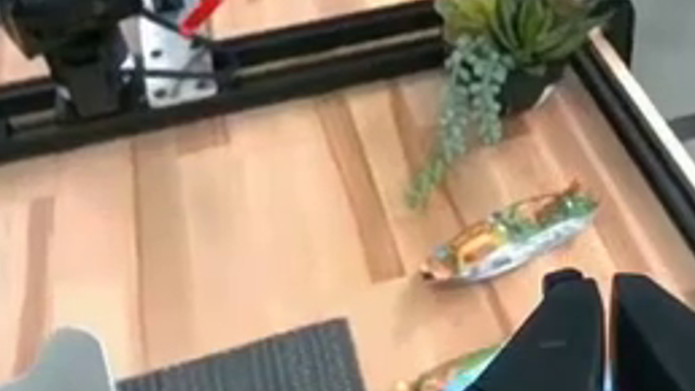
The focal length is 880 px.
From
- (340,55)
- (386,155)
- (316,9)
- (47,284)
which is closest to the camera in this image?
(47,284)

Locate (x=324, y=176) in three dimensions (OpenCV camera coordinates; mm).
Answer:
(-13, -14, 656)

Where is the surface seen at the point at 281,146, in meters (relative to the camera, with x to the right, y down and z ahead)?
(-0.046, -0.037, 0.686)

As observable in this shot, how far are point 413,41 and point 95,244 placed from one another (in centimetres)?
28.6

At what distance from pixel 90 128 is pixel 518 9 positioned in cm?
33.2

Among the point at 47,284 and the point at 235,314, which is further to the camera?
the point at 47,284

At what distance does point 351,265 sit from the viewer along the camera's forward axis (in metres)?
0.59

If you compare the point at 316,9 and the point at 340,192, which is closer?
the point at 340,192

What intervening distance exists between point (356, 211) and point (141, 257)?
0.472ft

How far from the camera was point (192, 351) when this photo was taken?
0.57 m

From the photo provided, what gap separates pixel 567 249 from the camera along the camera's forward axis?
57.4 centimetres

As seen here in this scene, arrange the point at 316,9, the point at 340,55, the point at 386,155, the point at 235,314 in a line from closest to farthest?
the point at 235,314 < the point at 386,155 < the point at 340,55 < the point at 316,9

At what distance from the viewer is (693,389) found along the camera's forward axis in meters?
0.07

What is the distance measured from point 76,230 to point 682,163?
42.3 cm

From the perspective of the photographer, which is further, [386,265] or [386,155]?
[386,155]

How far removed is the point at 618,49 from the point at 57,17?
422mm

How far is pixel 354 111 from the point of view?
0.70 meters

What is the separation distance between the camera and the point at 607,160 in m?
0.62

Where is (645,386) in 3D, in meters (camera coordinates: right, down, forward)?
(0.029, 0.019, 0.083)

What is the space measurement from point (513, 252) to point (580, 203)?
62 mm

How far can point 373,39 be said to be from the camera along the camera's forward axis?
2.463 ft

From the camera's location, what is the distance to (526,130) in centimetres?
66.1

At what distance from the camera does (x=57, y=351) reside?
0.49 metres
